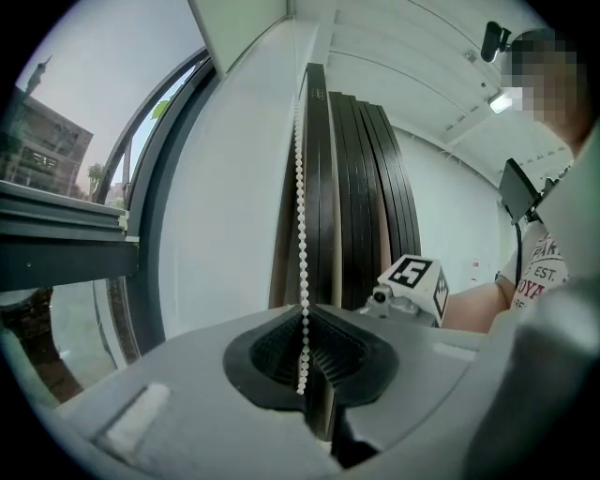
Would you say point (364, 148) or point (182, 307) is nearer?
point (182, 307)

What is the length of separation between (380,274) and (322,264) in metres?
0.233

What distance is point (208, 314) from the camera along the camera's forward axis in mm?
251

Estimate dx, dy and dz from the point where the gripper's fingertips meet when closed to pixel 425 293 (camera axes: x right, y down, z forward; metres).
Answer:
(0.136, 0.012, 0.017)

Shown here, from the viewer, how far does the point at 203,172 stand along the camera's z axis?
0.841 feet

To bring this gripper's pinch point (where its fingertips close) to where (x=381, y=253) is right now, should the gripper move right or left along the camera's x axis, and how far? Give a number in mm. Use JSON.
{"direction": "right", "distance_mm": 237}

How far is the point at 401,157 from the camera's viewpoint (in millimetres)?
415

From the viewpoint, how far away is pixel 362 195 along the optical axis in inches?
15.79

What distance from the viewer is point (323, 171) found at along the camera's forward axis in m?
0.294

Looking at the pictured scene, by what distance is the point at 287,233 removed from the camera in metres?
0.321

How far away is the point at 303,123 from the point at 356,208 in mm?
278

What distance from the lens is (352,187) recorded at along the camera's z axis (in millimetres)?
401

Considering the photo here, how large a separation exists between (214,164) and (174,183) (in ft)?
0.356

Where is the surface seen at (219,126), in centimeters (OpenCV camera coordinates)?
(-19.6, -27.1, 26.1)

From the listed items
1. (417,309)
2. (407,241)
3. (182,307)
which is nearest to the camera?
(417,309)

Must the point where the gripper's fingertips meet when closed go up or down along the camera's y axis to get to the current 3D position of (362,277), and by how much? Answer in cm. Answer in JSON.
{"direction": "down", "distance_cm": 6.2}

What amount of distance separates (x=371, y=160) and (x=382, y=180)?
7.9 cm

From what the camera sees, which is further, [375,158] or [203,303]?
[375,158]

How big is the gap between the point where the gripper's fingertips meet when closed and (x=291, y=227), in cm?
22.9

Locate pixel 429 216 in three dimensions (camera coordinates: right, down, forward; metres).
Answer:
(1.464, -0.250, 1.272)

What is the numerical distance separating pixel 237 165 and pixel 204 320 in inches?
13.43

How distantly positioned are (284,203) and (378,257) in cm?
31.3

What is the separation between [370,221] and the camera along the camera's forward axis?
15.71 inches

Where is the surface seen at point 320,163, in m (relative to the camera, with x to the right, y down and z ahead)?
(0.043, -0.167, 0.295)

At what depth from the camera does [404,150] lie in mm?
1327

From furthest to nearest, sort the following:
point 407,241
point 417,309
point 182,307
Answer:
point 407,241 → point 182,307 → point 417,309

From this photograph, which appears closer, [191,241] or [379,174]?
[191,241]
